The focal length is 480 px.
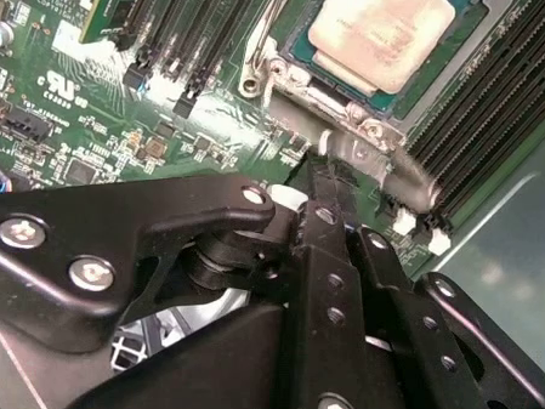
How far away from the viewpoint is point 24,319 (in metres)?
0.066

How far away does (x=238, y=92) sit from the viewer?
0.642 ft

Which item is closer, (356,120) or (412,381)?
(412,381)

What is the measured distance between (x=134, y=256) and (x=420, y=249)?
0.183m

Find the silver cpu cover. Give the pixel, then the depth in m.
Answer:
(368, 143), 0.203 m

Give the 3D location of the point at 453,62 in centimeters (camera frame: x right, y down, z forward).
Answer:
(7.1, -5.6, 18.6)

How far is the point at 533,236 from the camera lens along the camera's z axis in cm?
18.7

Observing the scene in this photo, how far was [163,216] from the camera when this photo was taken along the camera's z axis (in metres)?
0.091

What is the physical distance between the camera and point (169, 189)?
0.332ft

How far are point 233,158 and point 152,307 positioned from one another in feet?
0.391

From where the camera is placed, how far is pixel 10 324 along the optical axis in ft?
0.219

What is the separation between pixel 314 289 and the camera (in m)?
0.087

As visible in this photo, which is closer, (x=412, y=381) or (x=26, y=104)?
(x=412, y=381)

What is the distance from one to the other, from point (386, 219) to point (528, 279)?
64 millimetres

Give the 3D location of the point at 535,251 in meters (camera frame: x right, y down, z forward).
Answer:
(0.102, 0.018, 0.183)

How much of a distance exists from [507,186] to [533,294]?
0.185 feet

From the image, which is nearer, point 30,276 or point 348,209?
point 30,276

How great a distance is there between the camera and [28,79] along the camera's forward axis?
194 mm
